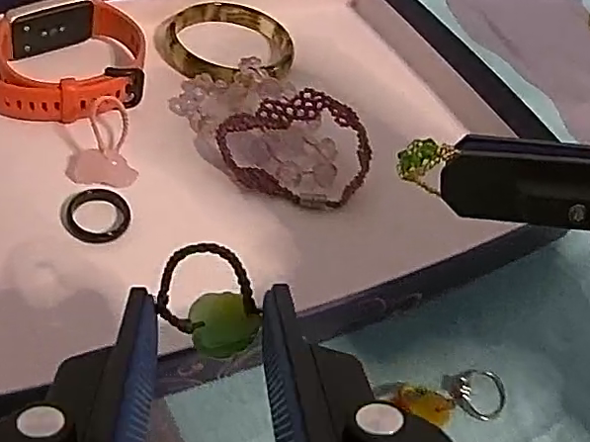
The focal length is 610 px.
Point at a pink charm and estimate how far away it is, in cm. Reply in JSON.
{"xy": [103, 167], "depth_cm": 21.7}
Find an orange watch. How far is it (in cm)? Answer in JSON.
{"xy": [70, 20], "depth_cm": 26.6}
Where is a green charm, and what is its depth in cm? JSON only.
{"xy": [224, 327], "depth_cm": 12.3}
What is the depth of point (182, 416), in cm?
16.4
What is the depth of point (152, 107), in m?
0.26
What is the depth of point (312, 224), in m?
0.22
